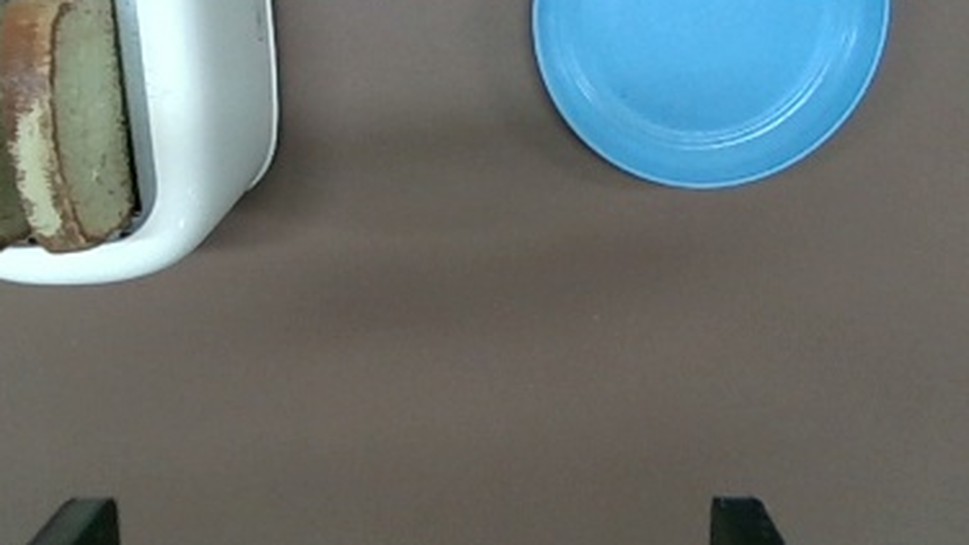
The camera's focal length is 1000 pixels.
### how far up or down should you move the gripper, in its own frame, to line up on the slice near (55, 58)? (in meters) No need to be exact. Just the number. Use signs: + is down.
-0.07

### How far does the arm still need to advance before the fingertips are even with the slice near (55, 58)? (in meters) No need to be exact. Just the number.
0.20

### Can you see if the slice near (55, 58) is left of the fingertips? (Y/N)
Y

